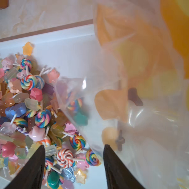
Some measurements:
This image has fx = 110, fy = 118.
At what distance from the camera does pixel (30, 93) appear? 14.9 centimeters
What's the depth to pixel (80, 13)? 15.3 centimeters
Depth to pixel (128, 156), please. 15.4 centimeters
What is the distance between pixel (81, 108) and pixel (30, 93), measured point to point? 8.3 centimeters
Let me know the depth of pixel (81, 108). 15.9 centimeters
Which is closer: pixel (40, 173), pixel (53, 84)? pixel (40, 173)
